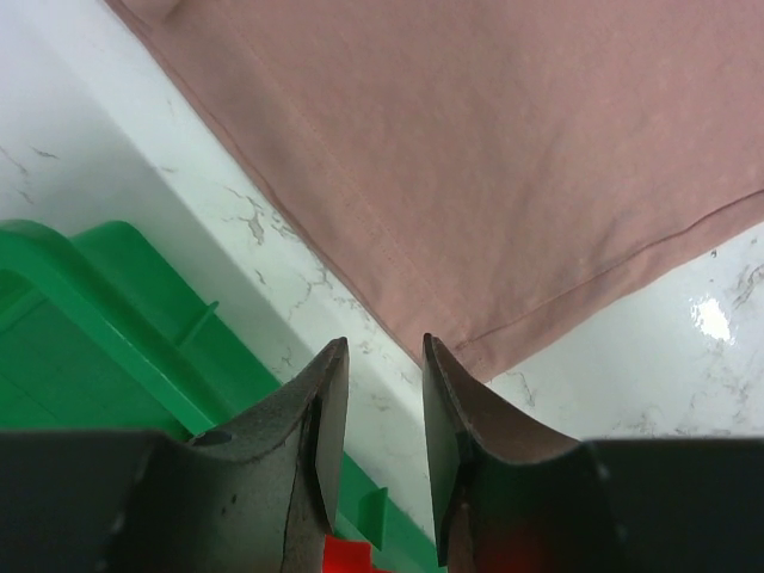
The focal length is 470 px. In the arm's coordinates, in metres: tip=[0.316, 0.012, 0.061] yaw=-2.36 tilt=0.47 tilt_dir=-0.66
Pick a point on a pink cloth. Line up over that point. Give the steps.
Pink cloth: pixel (497, 166)
Where the gripper would land: (393, 283)
Error right in the image ≈ 0.039 m
Error up in the image ≈ 0.048 m
Image right, in the arm's axes = (cos(yaw), sin(yaw)) = (cos(-2.36), sin(-2.36)) = (-0.710, -0.704)
Image up, in the arm's axes = (-sin(yaw), cos(yaw)) = (0.704, -0.710)
Move = error right × image right + error up × image up = 0.039 × (-0.710, -0.704) + 0.048 × (0.704, -0.710) = (0.006, -0.062) m
Goal = tip + move = (0.316, 0.012) + (0.006, -0.062) = (0.322, -0.050) m
Distance to move = √(0.006² + (-0.062)²) = 0.062 m
Already lined up (within 0.02 m)? 0.062 ≥ 0.02, so no
